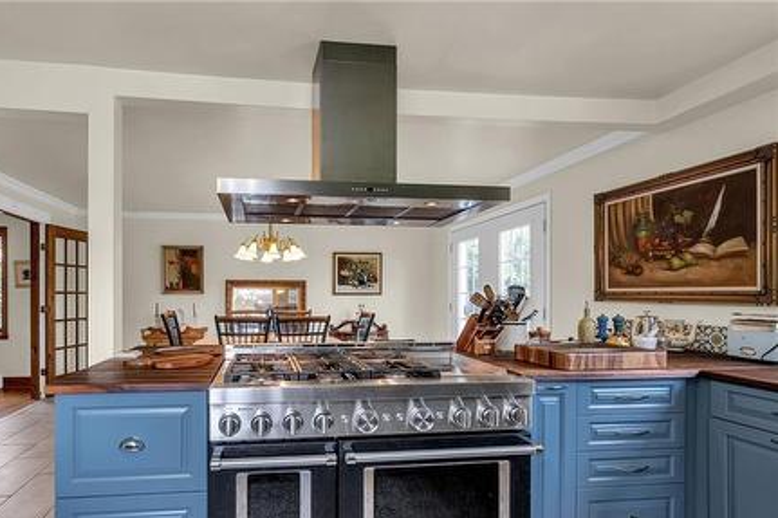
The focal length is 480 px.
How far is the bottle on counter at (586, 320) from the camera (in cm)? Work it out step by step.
Edges: (586, 301), (586, 343)
Physical size ≈ 22.8 cm
Size in the image = 343 - 301 = 42 px
Distance = focal length * physical size / size in the image = 480 * 22.8 / 42 = 260.6 cm
